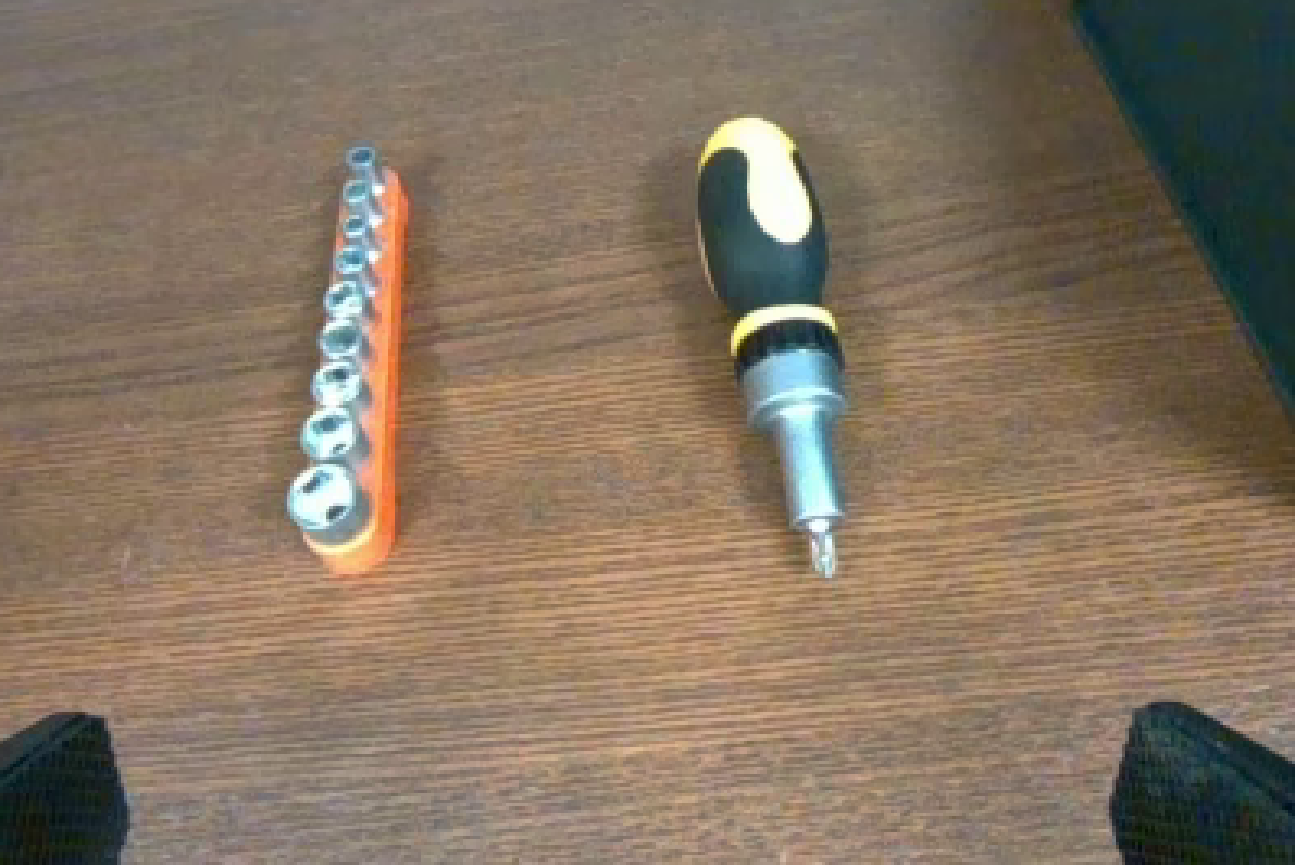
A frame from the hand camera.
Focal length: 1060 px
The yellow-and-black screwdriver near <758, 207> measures 2.3 cm across.
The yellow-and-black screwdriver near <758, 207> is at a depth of 24.8 cm.
